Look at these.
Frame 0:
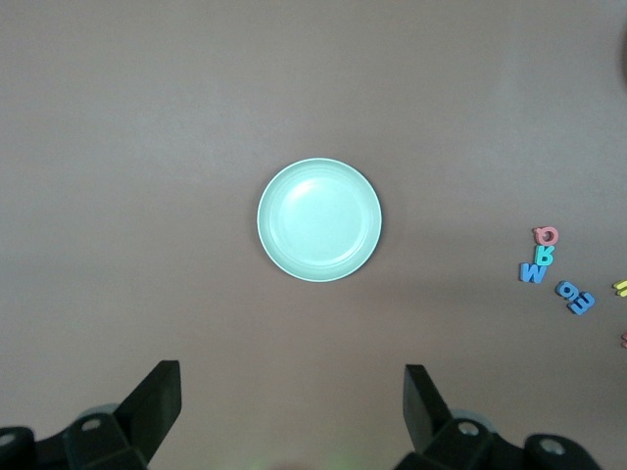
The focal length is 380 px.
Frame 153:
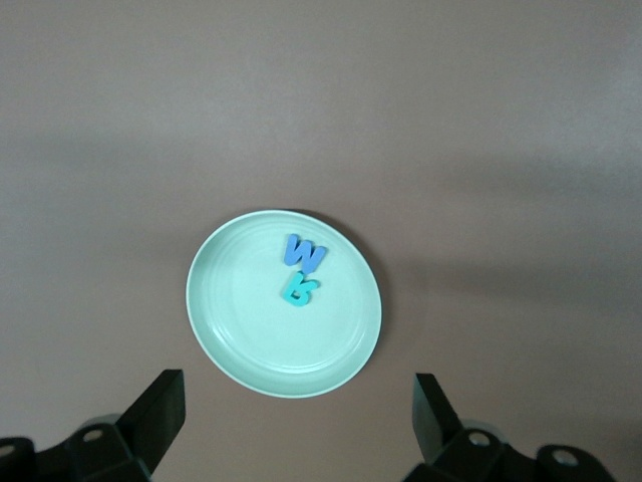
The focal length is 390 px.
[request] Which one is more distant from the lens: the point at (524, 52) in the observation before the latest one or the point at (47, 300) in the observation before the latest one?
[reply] Comparing how far the point at (524, 52) in the observation before the latest one and the point at (47, 300) in the observation before the latest one are from the camera, the farther is the point at (47, 300) in the observation before the latest one.
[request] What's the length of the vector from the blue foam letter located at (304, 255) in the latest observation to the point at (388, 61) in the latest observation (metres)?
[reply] The blue foam letter located at (304, 255) in the latest observation and the point at (388, 61) in the latest observation are 0.192 meters apart.
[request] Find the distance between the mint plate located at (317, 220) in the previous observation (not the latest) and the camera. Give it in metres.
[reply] The distance from the camera to the mint plate located at (317, 220) in the previous observation (not the latest) comes out to 0.630 meters.
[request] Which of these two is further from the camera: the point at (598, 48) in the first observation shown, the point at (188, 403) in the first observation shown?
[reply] Of the point at (598, 48) in the first observation shown and the point at (188, 403) in the first observation shown, the more distant from the viewpoint is the point at (188, 403) in the first observation shown.
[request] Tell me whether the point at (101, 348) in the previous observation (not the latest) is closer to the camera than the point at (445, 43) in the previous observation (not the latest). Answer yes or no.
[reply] No
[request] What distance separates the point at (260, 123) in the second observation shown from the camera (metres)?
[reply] The depth of the point at (260, 123) in the second observation shown is 0.370 meters.
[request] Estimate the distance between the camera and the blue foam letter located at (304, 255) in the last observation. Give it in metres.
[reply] Looking through the camera, the blue foam letter located at (304, 255) in the last observation is about 0.383 meters away.
